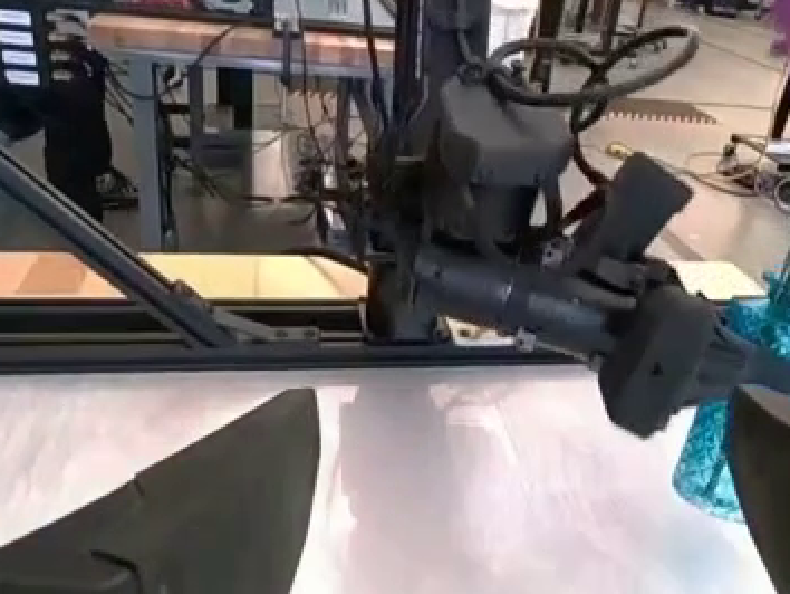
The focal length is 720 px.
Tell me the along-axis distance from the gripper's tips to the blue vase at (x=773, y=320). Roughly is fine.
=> Roughly 235 mm
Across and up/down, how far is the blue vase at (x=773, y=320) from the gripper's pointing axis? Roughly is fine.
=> Right by 151 mm, then down by 76 mm
